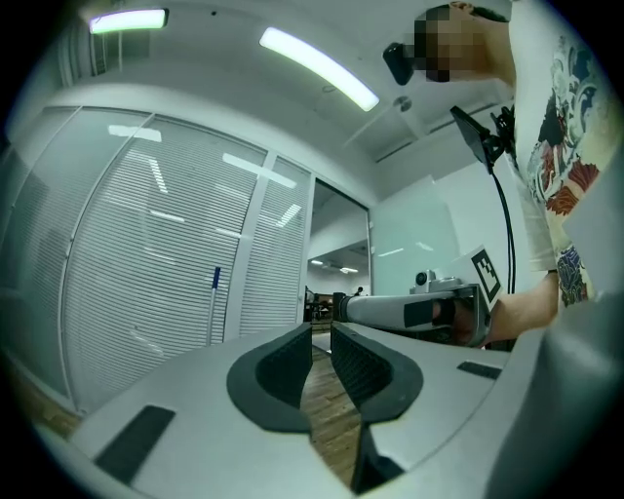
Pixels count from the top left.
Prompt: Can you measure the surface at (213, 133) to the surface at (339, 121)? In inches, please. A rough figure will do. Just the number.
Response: 77

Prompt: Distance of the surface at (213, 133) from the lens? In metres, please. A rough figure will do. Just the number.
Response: 0.93

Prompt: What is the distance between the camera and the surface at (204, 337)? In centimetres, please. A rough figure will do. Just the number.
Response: 68

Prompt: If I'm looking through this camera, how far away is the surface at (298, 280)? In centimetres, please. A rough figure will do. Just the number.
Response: 112

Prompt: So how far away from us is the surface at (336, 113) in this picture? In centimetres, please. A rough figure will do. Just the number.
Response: 182

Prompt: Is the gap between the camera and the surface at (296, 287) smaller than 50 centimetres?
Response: No

